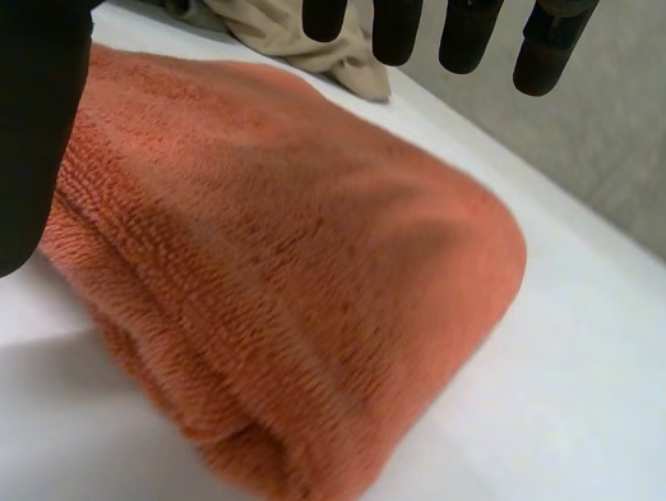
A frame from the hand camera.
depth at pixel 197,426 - 12.0 centimeters
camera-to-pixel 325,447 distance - 11.9 centimeters
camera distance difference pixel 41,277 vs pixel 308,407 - 4.8 centimeters
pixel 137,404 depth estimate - 14.9 centimeters
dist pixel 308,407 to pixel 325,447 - 1.0 centimeters
